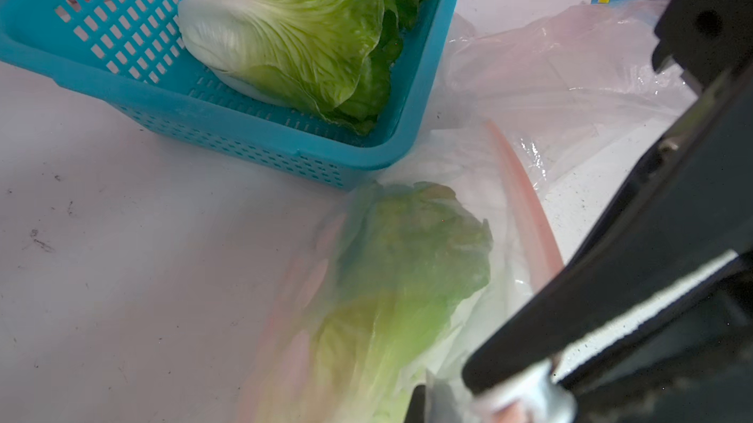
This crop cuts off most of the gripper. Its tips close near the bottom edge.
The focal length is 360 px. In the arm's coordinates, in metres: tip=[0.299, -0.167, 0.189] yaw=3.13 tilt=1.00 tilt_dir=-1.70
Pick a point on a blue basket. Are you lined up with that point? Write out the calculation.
Blue basket: at (80, 21)
Where the gripper would land if lowered vertically: (383, 418)
Offset right in the picture ≈ -0.228 m
Offset up in the picture ≈ 0.224 m
Picture right, in the arm's axes = (cos(yaw), sin(yaw)) = (cos(3.13), sin(3.13)) = (-1.000, 0.012)
Picture up, in the arm's axes = (-sin(yaw), cos(yaw)) = (-0.012, -1.000)
Move = offset right × picture right + offset up × picture up = -0.228 × (-1.000, 0.012) + 0.224 × (-0.012, -1.000) = (0.225, -0.227) m
New position = tip + move = (0.299, -0.167) + (0.225, -0.227) = (0.524, -0.394) m
Length of the move = √(0.225² + (-0.227)²) = 0.320 m
Lined up (within 0.02 m)? 0.320 ≥ 0.02, so no
